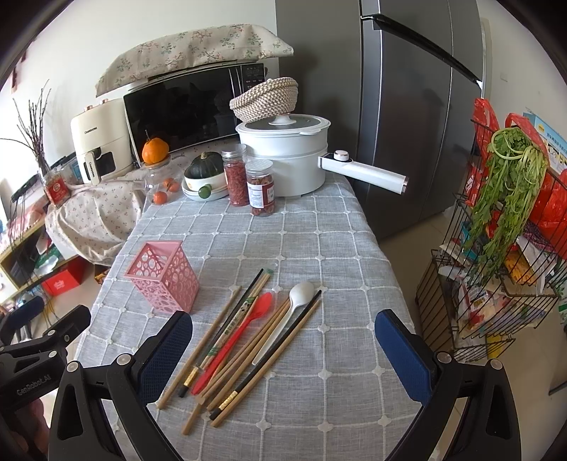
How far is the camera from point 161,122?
495 millimetres

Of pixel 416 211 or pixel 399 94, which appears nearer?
pixel 399 94

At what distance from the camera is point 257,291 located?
0.339 metres

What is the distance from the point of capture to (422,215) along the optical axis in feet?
2.816

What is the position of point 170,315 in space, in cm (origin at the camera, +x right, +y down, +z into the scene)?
(-18.8, 10.8, 31.3)

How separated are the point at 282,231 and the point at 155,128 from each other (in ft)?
1.664

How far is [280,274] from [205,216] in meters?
0.258

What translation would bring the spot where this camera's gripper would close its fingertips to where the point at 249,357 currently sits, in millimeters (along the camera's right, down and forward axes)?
(-47, 105, 130)

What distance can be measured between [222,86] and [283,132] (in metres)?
0.330

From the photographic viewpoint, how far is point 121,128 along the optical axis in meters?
0.495

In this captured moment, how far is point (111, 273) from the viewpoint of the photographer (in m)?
0.376

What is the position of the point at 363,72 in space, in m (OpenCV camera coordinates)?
(0.207, -0.468, 0.410)

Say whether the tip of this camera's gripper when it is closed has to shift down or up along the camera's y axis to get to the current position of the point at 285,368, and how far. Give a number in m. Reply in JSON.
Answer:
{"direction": "down", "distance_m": 0.115}

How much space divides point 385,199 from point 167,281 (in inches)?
26.00

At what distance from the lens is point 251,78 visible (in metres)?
0.515

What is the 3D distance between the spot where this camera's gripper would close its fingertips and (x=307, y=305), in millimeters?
196

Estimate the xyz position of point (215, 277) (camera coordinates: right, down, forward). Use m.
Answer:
(-0.122, 0.049, 0.370)

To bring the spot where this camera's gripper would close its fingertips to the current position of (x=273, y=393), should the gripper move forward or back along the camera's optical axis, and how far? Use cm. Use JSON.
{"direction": "forward", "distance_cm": 9.7}

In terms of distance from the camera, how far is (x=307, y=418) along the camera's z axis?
0.196 m

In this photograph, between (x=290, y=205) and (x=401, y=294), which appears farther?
(x=290, y=205)

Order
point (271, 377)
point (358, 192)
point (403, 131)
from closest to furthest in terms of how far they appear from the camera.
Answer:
1. point (271, 377)
2. point (403, 131)
3. point (358, 192)

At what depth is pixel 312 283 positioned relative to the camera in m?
0.349

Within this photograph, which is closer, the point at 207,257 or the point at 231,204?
the point at 207,257

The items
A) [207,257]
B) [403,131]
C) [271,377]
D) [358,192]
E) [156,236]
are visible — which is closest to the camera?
[271,377]

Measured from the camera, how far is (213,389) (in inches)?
8.63

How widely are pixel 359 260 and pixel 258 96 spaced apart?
409 millimetres

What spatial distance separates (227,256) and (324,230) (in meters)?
0.200
